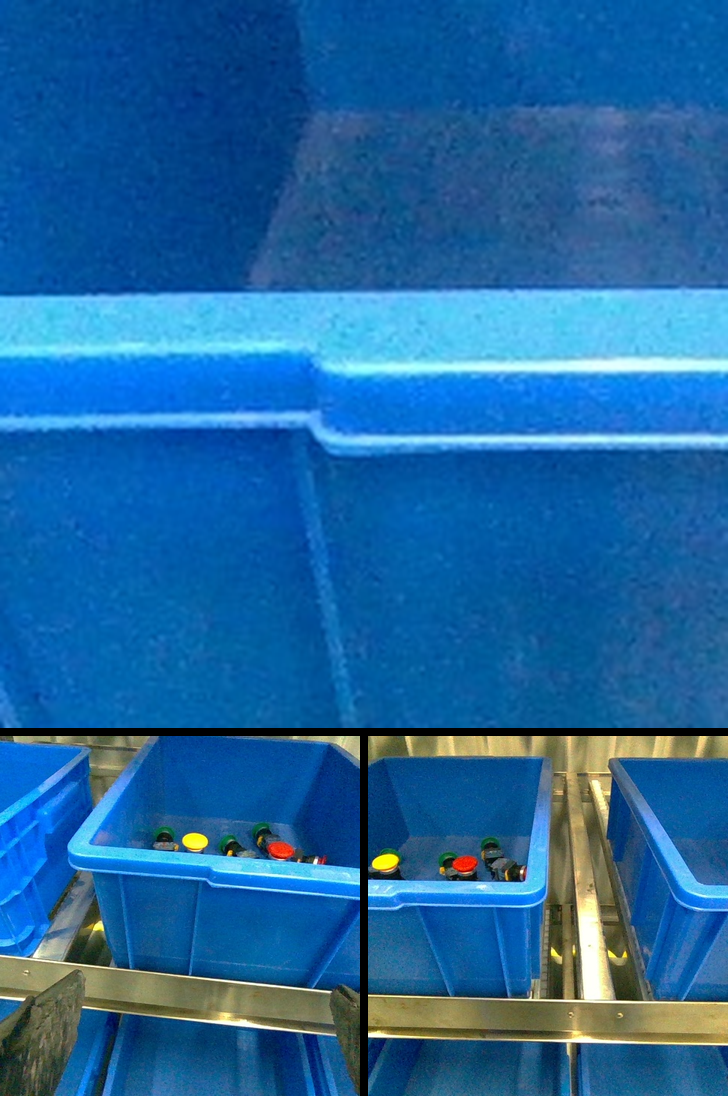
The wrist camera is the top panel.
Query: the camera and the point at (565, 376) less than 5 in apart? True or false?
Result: False
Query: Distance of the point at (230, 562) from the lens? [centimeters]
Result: About 24.5 cm
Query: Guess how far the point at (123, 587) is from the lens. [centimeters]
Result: About 25.3 cm
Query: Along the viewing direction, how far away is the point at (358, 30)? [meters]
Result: About 0.674 m
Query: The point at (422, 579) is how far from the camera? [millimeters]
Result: About 240 mm
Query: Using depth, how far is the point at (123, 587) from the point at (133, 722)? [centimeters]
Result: About 3.8 cm
